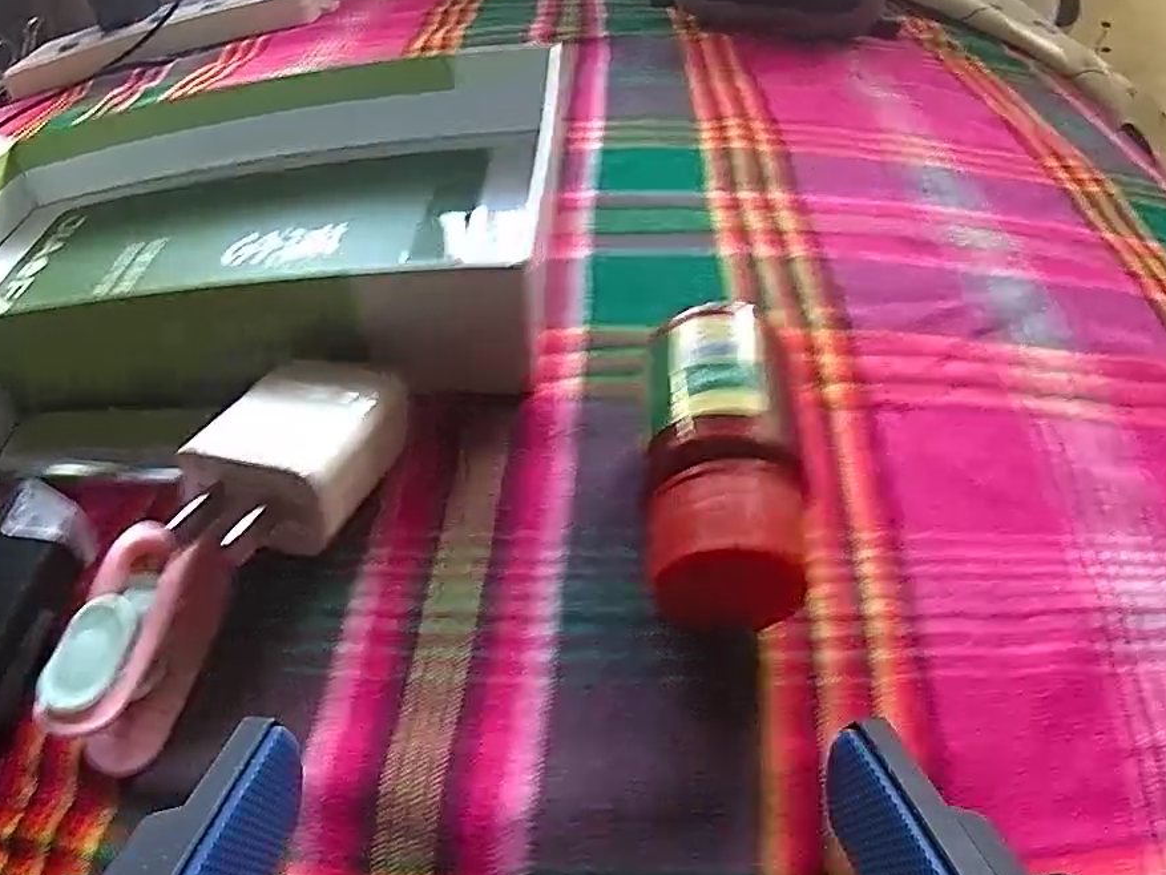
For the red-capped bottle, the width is 0.03 m.
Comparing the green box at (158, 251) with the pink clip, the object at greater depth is the green box.
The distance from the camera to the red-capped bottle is 0.13 m.
